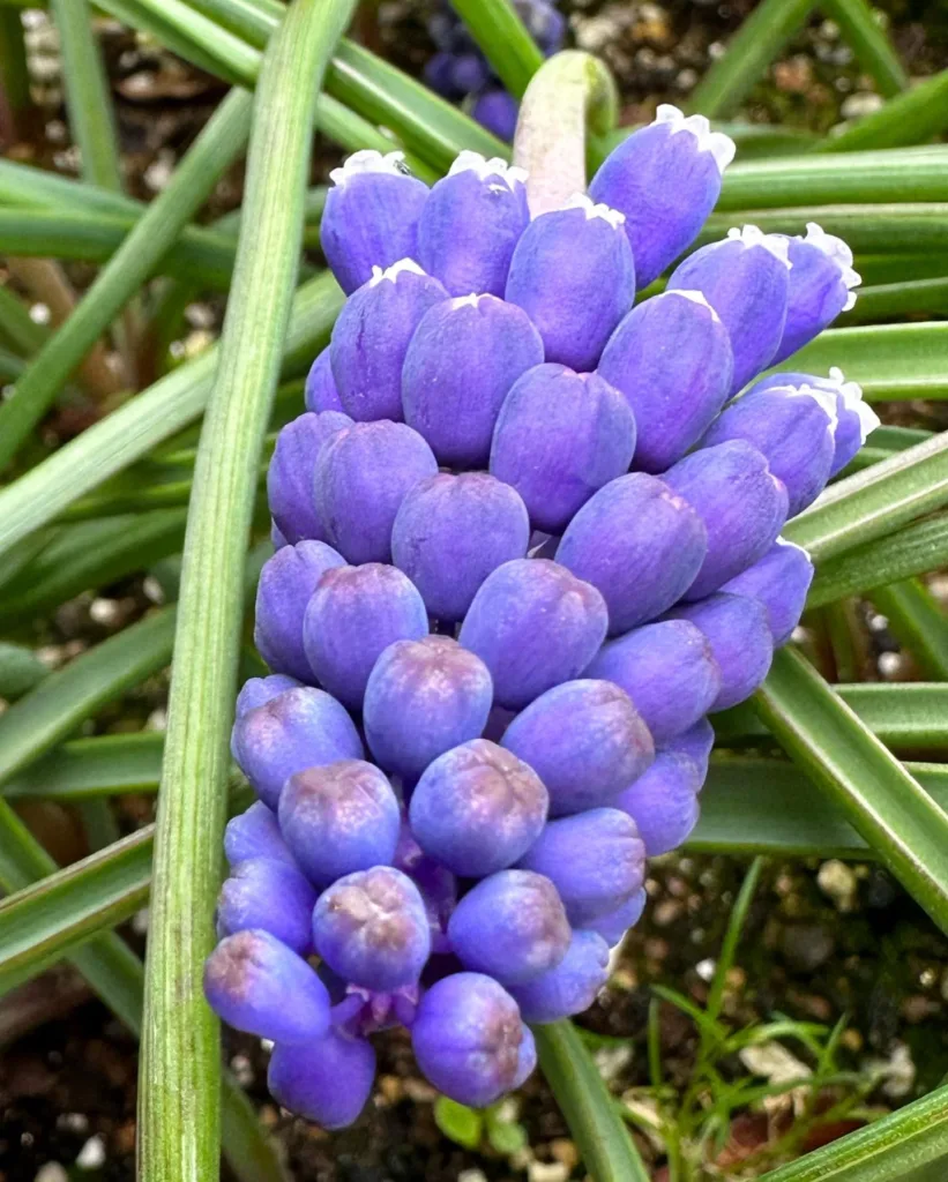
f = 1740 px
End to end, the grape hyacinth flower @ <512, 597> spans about 3 cm.
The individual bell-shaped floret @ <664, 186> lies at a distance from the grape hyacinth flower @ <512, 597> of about 2 cm.
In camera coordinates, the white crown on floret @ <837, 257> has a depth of 6 cm.
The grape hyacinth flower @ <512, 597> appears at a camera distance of 5 cm.
